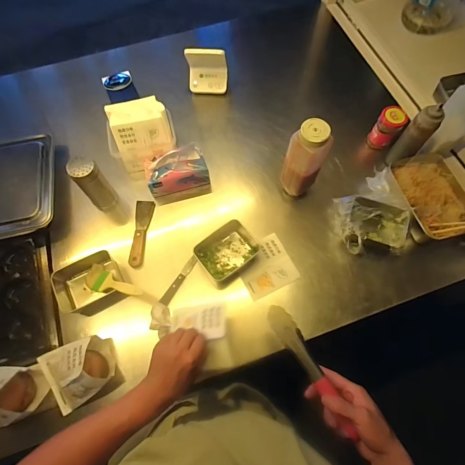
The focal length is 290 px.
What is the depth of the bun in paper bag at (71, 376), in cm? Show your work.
Edge pixels: (47, 381), (115, 349)
Actual size ≈ 15.3 cm
Size in the image = √((115 − 47)² + (381 − 349)²) = 75 px
Depth = focal length × actual size / size in the image = 290 × 15.3 / 75 = 59.2 cm
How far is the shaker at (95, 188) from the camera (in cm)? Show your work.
Edge pixels: (73, 159), (114, 206)
Actual size ≈ 15.2 cm
Size in the image = √((114 − 73)² + (206 − 159)²) = 62 px
Depth = focal length × actual size / size in the image = 290 × 15.2 / 62 = 71.1 cm
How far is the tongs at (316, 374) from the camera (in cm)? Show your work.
Edge pixels: (271, 306), (355, 442)
Actual size ≈ 26.4 cm
Size in the image = √((355 − 271)² + (442 − 306)²) = 160 px
Depth = focal length × actual size / size in the image = 290 × 26.4 / 160 = 47.9 cm
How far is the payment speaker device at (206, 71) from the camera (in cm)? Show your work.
Edge pixels: (206, 48), (206, 94)
Actual size ≈ 13.5 cm
Size in the image = 94 − 48 = 46 px
Depth = focal length × actual size / size in the image = 290 × 13.5 / 46 = 85.1 cm
